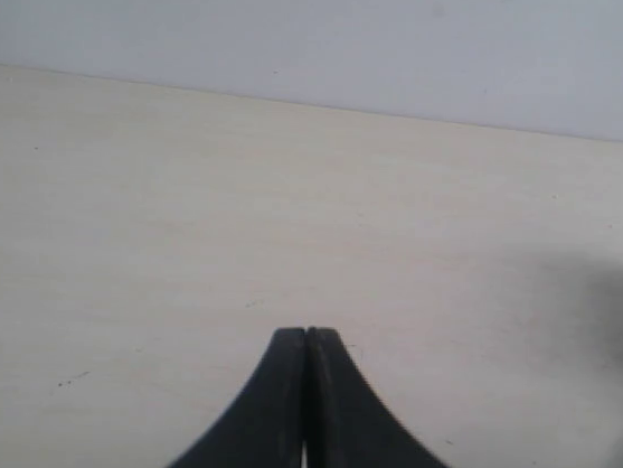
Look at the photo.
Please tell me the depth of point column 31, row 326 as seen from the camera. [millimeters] approx. 334mm
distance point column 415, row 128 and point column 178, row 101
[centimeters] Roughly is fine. approx. 27cm
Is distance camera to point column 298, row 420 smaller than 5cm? no
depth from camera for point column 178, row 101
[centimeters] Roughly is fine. approx. 61cm
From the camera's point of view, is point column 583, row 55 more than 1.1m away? no
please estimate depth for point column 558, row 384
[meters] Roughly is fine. approx. 0.35m
